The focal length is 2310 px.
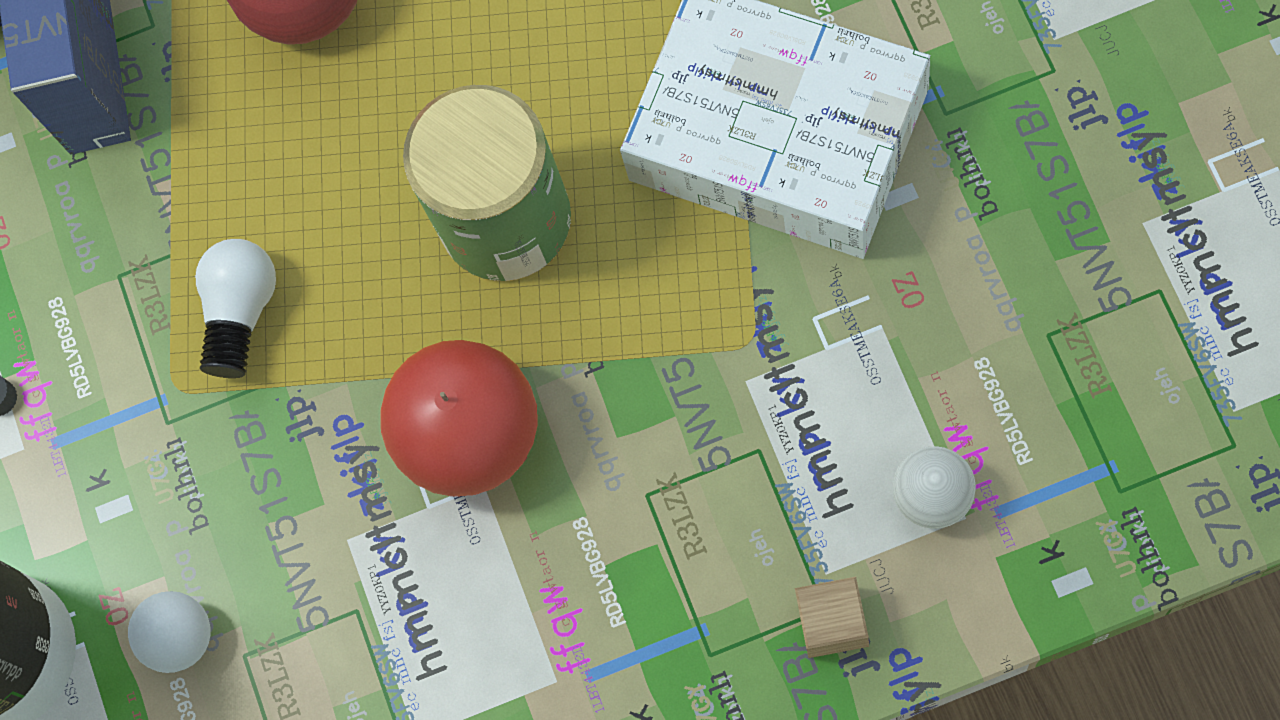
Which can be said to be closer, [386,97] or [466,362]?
[466,362]

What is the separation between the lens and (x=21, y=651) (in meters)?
1.170

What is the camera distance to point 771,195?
122.5 cm

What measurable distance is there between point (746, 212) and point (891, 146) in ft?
0.292

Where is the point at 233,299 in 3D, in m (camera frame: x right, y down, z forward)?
(-0.220, -0.033, 1.251)

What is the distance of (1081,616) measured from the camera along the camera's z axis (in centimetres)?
119.6

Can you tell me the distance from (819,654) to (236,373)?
350mm

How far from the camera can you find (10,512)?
127.0 cm

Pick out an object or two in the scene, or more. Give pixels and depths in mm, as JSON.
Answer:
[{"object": "ball", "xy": [934, 487], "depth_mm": 1179}, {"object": "can", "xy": [488, 182], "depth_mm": 1177}]

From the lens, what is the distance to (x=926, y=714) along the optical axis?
183.5cm

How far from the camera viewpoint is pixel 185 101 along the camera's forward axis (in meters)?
1.328

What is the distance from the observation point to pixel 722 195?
4.096 feet

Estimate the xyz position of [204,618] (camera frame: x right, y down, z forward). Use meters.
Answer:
(-0.229, 0.136, 1.216)

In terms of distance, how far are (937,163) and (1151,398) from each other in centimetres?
17.4

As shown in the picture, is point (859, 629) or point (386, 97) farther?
point (386, 97)

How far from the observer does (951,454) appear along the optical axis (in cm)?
119.1

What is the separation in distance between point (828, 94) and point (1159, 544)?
295 mm
